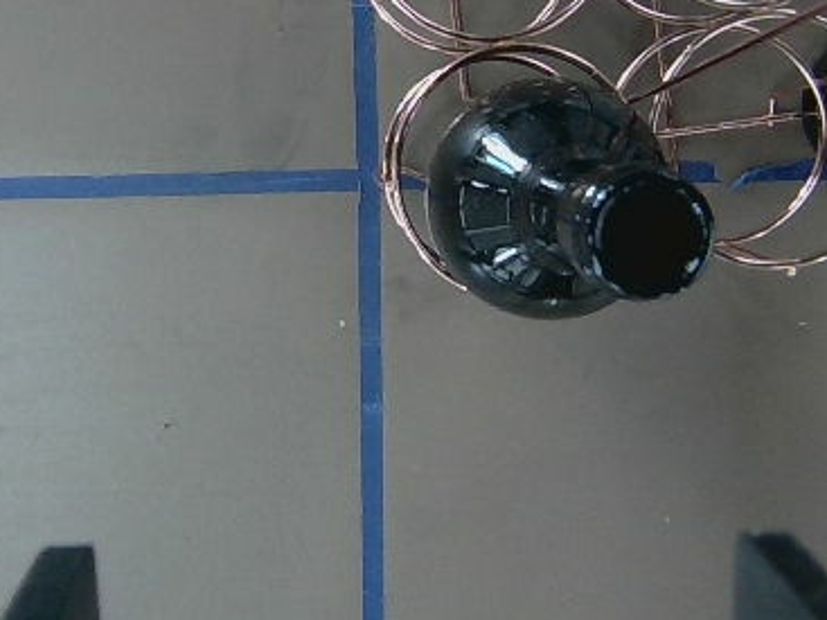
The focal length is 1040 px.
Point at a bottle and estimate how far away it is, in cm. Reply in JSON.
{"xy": [559, 210], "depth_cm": 24.0}
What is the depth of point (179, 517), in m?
0.475
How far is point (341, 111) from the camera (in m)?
0.462
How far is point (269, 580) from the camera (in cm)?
47.6
